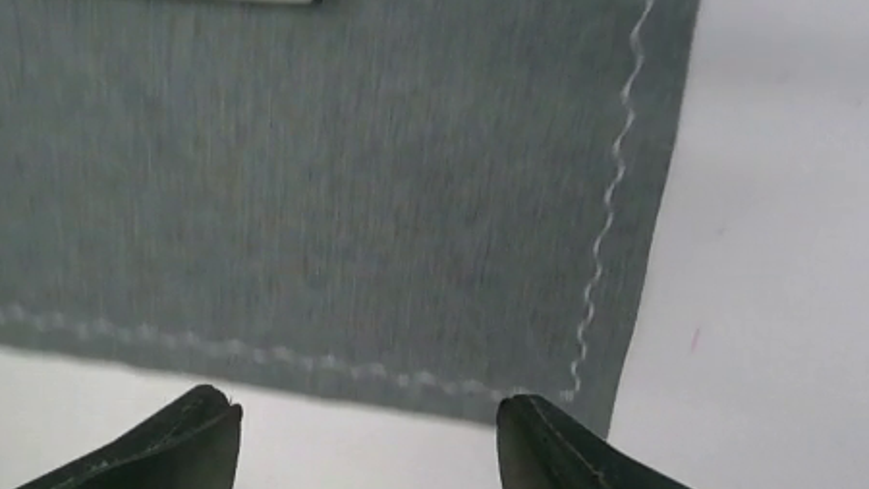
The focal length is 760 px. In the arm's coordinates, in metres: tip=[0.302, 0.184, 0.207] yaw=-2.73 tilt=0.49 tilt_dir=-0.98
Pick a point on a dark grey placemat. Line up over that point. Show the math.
Dark grey placemat: at (367, 194)
Going straight down, the gripper lands at: (413, 172)
Offset right in the picture ≈ -0.020 m
Offset up in the picture ≈ -0.010 m
Picture right, in the arm's axes = (cos(yaw), sin(yaw)) = (cos(-2.73), sin(-2.73)) = (-0.916, -0.400)
Picture up, in the arm's axes = (-sin(yaw), cos(yaw)) = (0.400, -0.916)
Move = offset right × picture right + offset up × picture up = -0.020 × (-0.916, -0.400) + (-0.010) × (0.400, -0.916) = (0.014, 0.017) m
Goal = tip + move = (0.302, 0.184) + (0.014, 0.017) = (0.316, 0.201) m
Distance to move = √(0.014² + 0.017²) = 0.022 m
Already lined up (within 0.02 m)? 0.022 ≥ 0.02, so no
